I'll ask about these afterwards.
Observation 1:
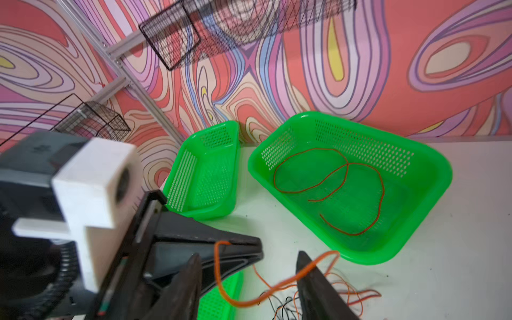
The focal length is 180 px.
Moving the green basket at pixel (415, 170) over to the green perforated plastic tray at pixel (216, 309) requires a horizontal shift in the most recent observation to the left.
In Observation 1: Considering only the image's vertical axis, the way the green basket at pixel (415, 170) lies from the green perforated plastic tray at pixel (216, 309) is up.
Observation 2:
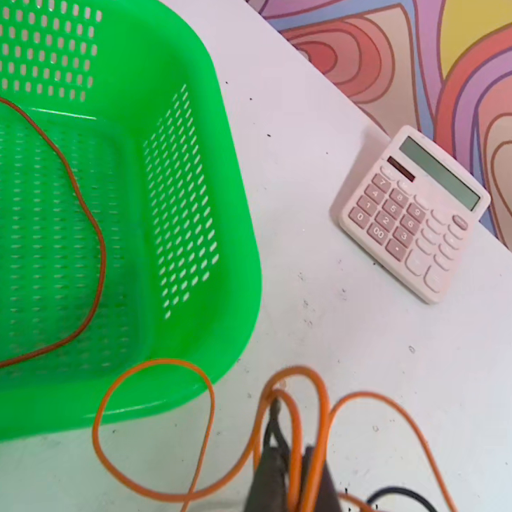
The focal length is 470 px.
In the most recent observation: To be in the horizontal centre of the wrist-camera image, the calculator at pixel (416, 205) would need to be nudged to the left.
